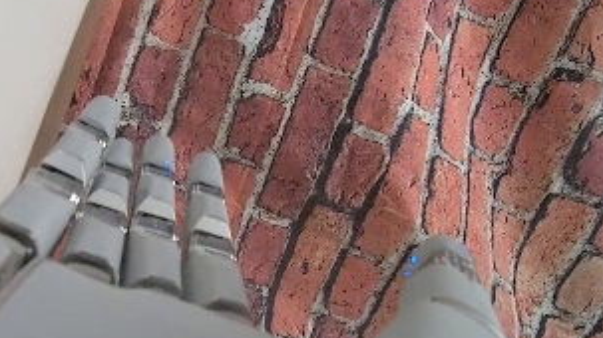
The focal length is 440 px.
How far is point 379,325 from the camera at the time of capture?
2.204 ft

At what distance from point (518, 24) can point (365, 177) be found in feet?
0.95

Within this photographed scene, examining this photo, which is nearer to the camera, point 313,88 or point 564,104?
point 313,88

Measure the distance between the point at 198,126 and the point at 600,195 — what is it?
55.8cm

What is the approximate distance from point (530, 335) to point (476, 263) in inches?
6.96

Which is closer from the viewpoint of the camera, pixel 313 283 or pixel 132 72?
pixel 132 72

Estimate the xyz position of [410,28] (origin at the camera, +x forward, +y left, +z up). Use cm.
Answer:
(59.5, -12.4, 15.8)

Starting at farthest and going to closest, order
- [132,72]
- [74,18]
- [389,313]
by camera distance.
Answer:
1. [389,313]
2. [132,72]
3. [74,18]

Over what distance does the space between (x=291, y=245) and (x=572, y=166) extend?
0.39 meters

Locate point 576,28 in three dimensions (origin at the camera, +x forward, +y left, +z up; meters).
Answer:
(0.677, -0.338, 0.165)

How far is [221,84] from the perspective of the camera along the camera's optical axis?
56.2cm

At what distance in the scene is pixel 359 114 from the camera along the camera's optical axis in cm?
58.7

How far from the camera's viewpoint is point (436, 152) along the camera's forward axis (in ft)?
2.10

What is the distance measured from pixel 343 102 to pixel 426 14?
0.15 meters

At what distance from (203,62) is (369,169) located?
0.807ft

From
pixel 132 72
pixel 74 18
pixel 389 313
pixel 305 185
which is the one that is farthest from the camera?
pixel 389 313

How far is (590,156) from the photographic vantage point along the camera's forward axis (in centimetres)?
70.6

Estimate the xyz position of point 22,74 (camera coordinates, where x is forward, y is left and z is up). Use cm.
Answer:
(27.1, 19.1, 6.1)

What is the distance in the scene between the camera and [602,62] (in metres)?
0.68

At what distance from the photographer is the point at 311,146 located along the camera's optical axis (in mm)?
587

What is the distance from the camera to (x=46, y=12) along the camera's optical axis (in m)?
0.28

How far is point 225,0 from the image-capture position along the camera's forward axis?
1.811ft

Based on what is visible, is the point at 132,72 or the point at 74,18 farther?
the point at 132,72
